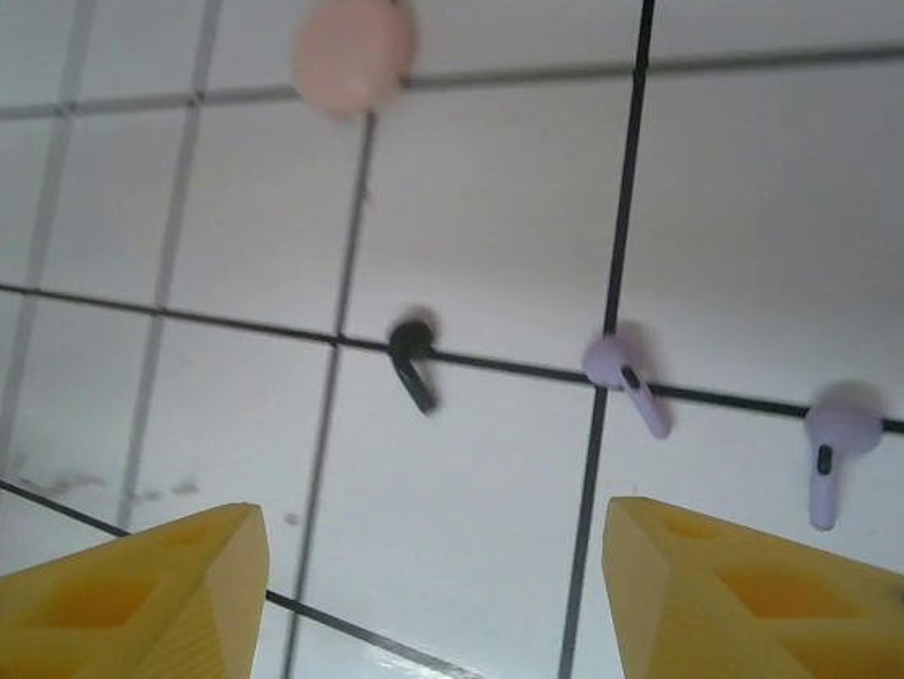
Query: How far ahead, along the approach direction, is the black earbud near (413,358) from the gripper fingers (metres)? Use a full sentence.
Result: Projected onto the approach axis, the distance from the fingertips to the black earbud near (413,358) comes to 0.121m.
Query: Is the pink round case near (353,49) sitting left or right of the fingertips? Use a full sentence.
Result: Horizontally, the pink round case near (353,49) is offset from the gripper to the left.
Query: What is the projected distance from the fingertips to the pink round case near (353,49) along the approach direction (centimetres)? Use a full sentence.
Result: In the pointing direction, the distance still to close between the jaws and the pink round case near (353,49) is 18.3cm.
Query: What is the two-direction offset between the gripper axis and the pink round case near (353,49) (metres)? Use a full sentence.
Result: To line the gripper up with the pink round case near (353,49) in its own frame, it should move 0.027m to the left and 0.050m up.
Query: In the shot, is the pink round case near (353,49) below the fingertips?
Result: No.
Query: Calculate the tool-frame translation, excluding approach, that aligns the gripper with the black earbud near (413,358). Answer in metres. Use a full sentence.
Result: Aligning the claw with the black earbud near (413,358) in the gripper frame takes 0.005m to the left and 0.045m down.
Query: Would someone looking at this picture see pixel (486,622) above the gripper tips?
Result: No.
